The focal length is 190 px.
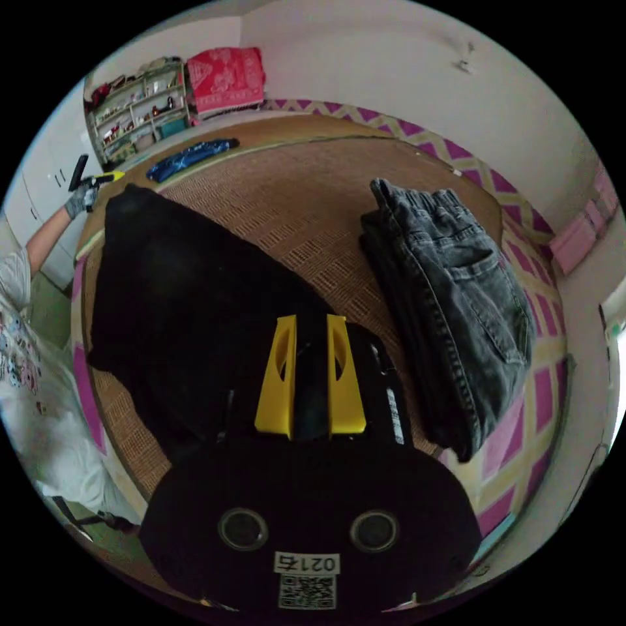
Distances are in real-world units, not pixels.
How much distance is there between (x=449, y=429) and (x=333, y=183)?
69.1cm

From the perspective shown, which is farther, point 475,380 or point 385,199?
point 385,199

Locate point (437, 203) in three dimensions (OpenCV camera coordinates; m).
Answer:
(0.254, -0.244, 0.293)

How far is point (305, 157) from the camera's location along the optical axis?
0.607m

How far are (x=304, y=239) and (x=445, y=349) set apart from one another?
340 mm

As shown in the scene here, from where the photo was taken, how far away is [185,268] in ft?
0.966

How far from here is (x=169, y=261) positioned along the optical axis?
0.300 m

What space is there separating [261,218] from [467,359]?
495 mm

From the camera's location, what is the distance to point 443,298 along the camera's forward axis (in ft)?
0.697

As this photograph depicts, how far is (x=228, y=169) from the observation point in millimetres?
530

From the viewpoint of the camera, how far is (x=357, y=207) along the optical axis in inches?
18.27

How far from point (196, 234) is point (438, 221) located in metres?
0.505

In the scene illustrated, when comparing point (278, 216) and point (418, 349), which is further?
point (278, 216)

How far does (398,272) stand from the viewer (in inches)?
10.79

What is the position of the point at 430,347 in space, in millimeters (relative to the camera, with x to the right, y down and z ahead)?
(161, 39, 234)

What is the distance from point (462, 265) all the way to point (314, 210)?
367mm

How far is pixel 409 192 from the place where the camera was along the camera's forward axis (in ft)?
0.955

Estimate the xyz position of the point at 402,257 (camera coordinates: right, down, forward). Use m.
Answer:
(0.125, -0.091, 0.247)

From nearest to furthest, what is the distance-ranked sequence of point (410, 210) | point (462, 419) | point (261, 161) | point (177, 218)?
point (462, 419) < point (410, 210) < point (177, 218) < point (261, 161)

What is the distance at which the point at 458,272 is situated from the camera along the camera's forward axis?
25.5 cm

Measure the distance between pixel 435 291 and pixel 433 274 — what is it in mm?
23

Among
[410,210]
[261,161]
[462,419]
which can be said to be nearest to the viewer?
[462,419]
